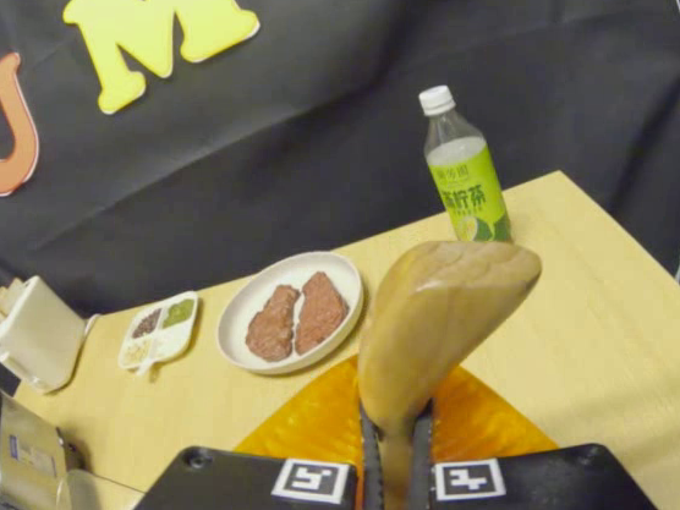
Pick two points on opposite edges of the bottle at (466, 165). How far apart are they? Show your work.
Real span ≈ 5.9 cm
Opposite edges: (431, 176), (491, 158)
Span in pixels = √((491 - 431)² + (176 - 158)²) = 63 px
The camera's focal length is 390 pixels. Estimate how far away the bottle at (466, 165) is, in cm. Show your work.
Depth = focal length × real span / span in pixels = 390 × 5.9 / 63 = 36.5 cm
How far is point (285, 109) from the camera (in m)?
0.60
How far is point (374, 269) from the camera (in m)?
0.48
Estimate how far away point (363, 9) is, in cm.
54.3
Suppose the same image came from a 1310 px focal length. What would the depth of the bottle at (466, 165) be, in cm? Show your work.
Depth = focal length × real span / span in pixels = 1310 × 5.9 / 63 = 122.7 cm
